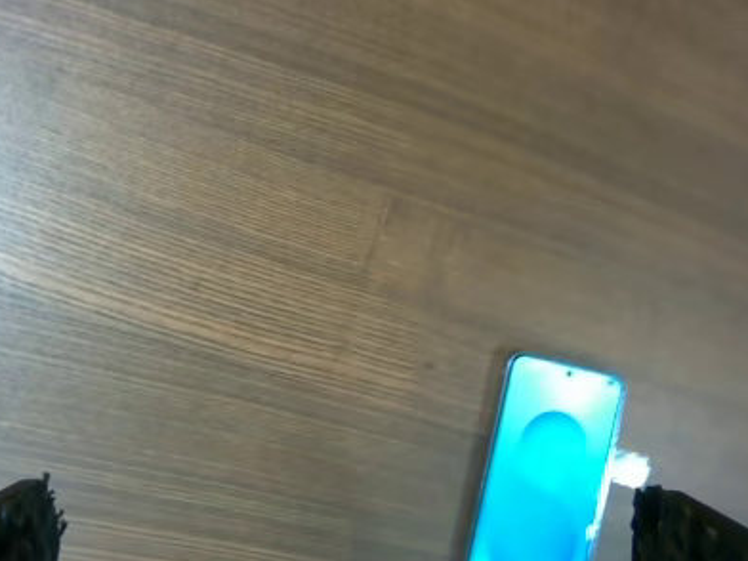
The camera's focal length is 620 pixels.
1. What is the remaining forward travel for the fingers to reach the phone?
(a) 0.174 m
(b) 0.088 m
a
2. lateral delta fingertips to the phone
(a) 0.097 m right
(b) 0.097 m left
a
